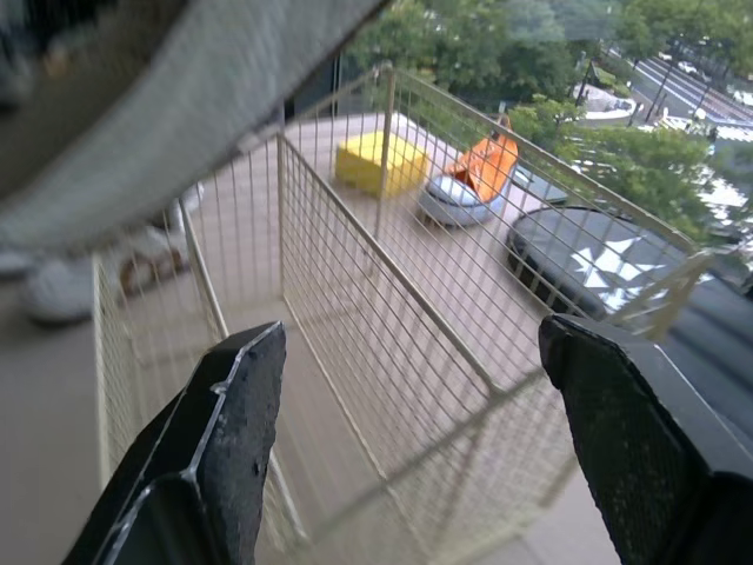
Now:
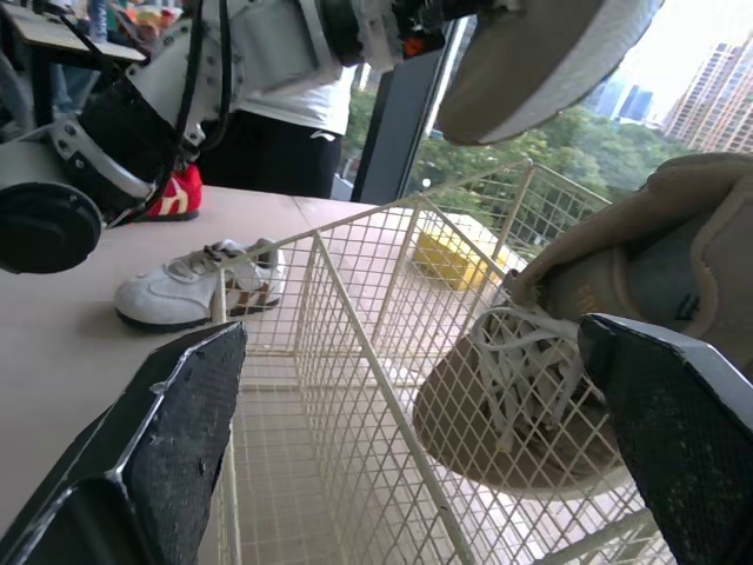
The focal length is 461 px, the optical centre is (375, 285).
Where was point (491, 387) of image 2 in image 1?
moved
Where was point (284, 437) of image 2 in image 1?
hidden
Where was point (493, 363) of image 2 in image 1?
moved
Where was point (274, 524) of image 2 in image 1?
hidden
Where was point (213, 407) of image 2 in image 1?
on the gripper
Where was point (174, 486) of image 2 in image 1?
on the gripper
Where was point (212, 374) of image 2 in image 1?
on the gripper
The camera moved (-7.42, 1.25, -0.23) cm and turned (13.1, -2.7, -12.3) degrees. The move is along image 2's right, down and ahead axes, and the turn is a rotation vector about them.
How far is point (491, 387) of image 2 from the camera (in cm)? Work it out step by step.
Same point in image 1: it moved, so can't triangulate
Estimated depth ≈ 23.5 cm
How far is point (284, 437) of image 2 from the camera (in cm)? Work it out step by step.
Same point in image 1: hidden, so can't triangulate
Estimated depth ≈ 33.9 cm
